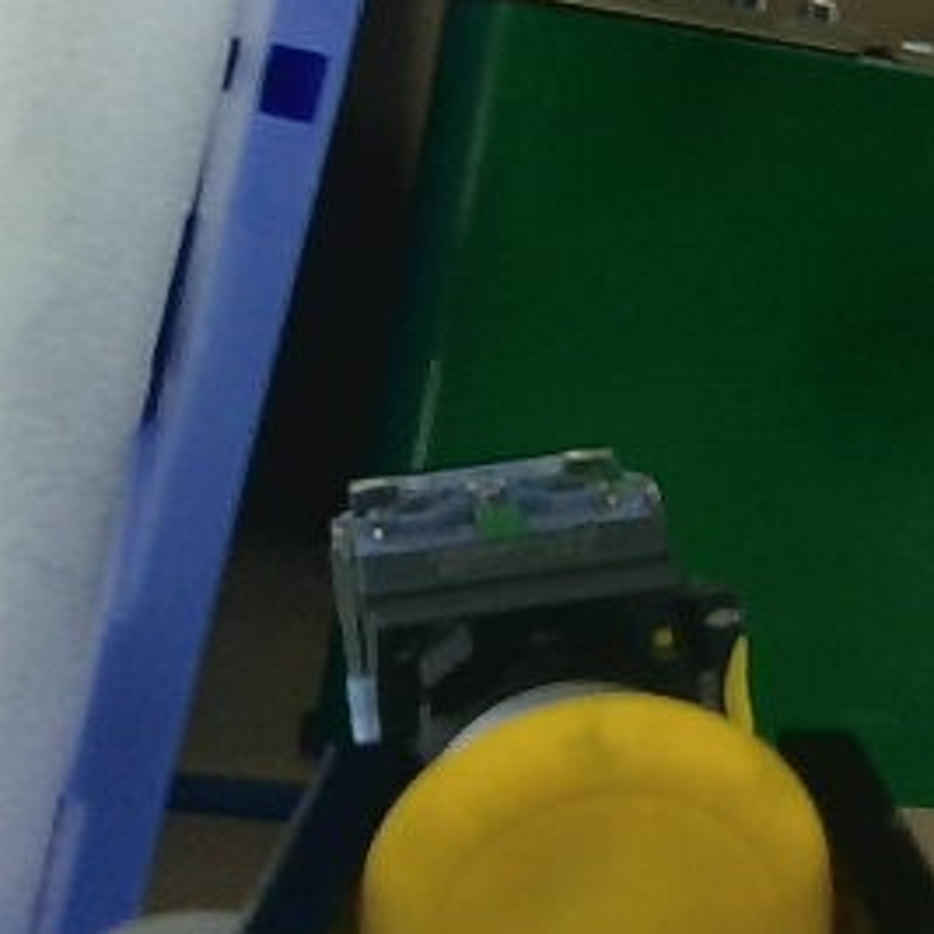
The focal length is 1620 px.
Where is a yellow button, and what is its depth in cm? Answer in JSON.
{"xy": [596, 904], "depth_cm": 12.5}
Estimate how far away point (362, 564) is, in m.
0.174
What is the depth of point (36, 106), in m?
0.323
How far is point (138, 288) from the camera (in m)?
0.330
